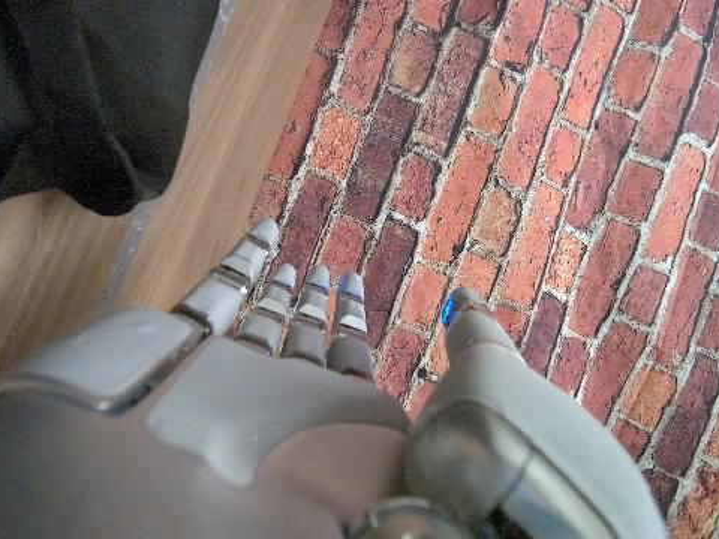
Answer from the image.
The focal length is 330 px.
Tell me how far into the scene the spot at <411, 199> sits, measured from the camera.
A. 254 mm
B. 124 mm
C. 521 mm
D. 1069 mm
C
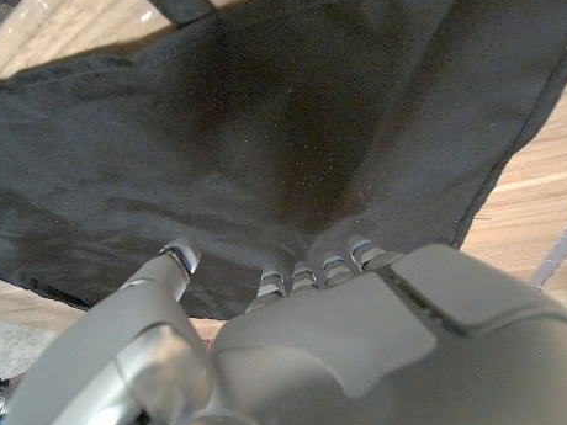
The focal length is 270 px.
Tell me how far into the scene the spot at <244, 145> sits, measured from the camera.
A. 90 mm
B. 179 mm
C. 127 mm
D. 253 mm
B
